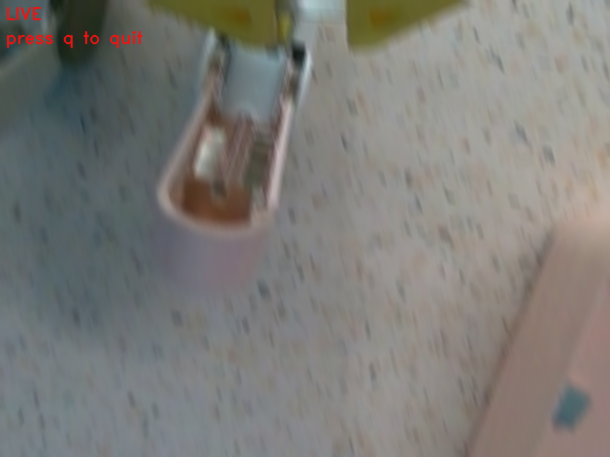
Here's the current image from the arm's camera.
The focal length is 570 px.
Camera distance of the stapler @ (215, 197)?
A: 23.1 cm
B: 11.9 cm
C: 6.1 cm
B: 11.9 cm
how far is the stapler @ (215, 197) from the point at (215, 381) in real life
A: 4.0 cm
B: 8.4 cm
B: 8.4 cm
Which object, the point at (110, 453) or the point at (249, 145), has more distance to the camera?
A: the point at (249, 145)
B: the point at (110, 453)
B: the point at (110, 453)
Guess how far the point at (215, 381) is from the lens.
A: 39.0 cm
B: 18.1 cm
B: 18.1 cm
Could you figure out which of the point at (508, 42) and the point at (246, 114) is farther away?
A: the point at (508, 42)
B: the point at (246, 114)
A: the point at (508, 42)
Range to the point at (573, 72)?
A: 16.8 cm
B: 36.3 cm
A: 16.8 cm
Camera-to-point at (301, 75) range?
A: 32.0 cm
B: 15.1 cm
B: 15.1 cm
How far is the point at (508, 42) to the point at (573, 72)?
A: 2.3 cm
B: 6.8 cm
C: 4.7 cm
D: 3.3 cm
A: 2.3 cm
